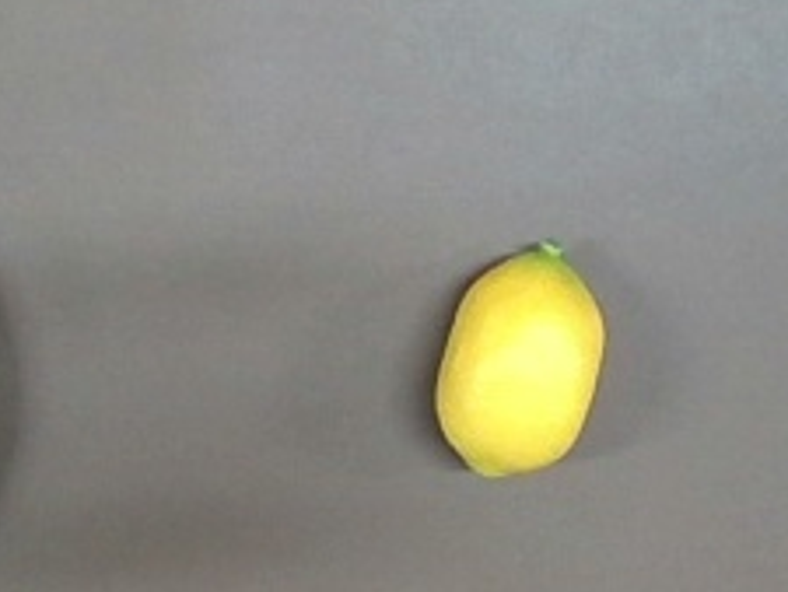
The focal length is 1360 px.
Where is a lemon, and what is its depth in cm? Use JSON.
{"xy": [523, 355], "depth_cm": 49.4}
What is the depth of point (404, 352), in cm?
56.2
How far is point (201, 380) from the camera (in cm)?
56.8
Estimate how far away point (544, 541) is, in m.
0.58
